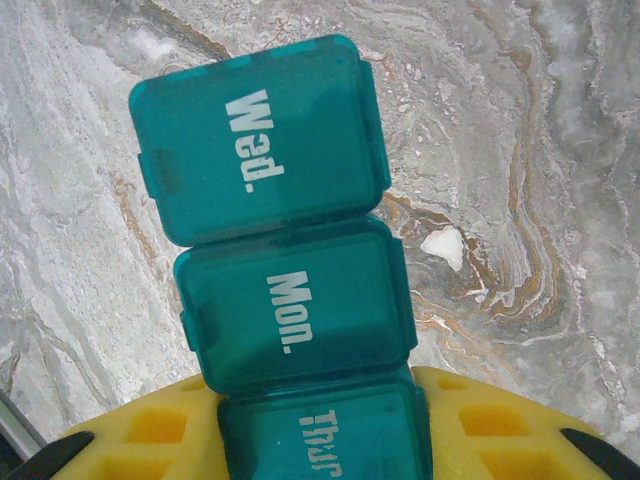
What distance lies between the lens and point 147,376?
0.871 feet

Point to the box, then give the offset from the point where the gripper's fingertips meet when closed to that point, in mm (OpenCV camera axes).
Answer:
(290,300), offset (-6, -25, -26)

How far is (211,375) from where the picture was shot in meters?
0.07

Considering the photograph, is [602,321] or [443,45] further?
[443,45]

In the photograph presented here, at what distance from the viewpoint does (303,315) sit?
0.07 metres

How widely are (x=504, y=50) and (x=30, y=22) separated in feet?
1.13

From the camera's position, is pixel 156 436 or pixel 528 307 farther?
pixel 528 307

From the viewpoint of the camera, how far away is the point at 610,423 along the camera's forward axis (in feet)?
0.54

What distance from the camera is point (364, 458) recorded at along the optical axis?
0.240ft

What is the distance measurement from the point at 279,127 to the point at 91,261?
0.28 m

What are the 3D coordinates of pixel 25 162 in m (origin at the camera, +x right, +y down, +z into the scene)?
(-0.237, -0.062, 0.309)

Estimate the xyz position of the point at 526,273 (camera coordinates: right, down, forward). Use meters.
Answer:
(0.093, 0.015, 0.176)

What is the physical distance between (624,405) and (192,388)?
18.0cm

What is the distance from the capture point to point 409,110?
19.5cm

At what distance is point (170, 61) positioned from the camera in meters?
0.25

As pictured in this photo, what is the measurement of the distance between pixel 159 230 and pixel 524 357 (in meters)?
0.22

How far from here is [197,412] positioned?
0.07 m

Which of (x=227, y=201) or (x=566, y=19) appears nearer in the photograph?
(x=227, y=201)
